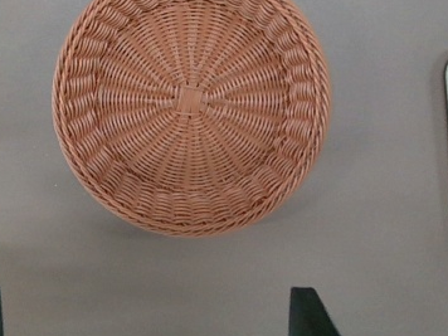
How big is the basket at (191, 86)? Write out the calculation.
Physical size ≈ 29.1 cm
Edge pixels: (93, 195), (288, 0)
Apparent size = √((288 − 93)² + (195 − 0)²) = 276 px
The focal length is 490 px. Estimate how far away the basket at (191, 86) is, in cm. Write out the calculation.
Depth = focal length × physical size ÷ apparent size = 490 × 29.1 ÷ 276 = 51.7 cm
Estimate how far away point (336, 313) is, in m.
0.613
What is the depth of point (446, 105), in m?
0.565
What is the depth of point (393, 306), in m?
0.609
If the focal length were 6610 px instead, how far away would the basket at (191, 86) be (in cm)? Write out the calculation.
Depth = focal length × physical size ÷ apparent size = 6610 × 29.1 ÷ 276 = 696.9 cm
